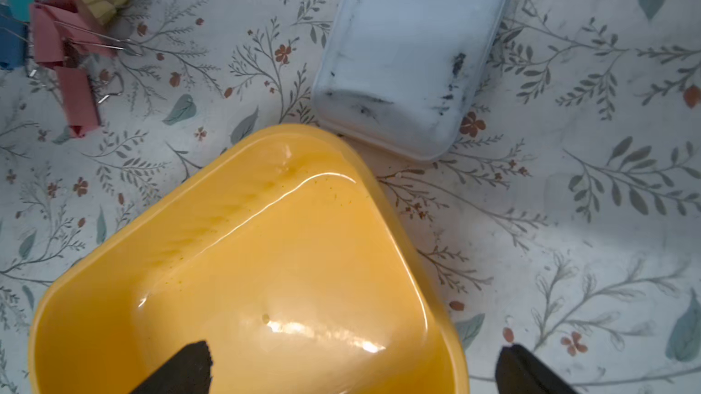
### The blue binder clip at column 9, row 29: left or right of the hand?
left

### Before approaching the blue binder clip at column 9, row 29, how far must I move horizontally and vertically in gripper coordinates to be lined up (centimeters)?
33.4 to the left, then 8.1 up

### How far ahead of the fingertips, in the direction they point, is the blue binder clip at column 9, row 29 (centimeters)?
25.7

